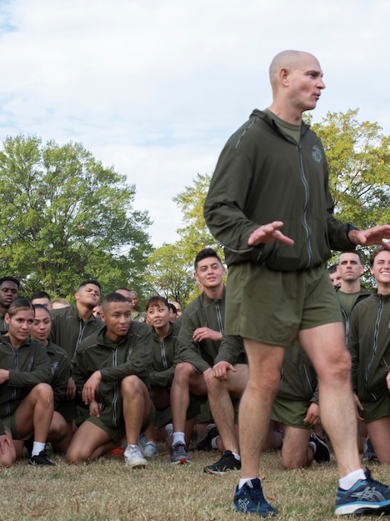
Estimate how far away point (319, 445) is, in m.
7.641
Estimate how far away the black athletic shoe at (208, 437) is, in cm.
875.0
